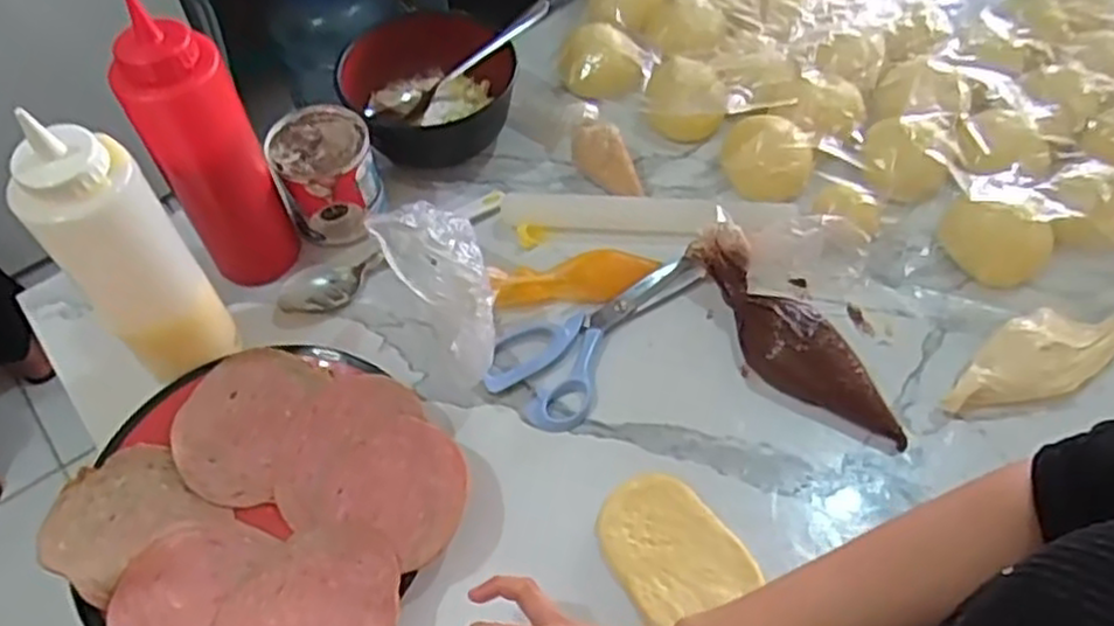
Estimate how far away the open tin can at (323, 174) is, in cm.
62.8
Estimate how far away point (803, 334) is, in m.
0.543
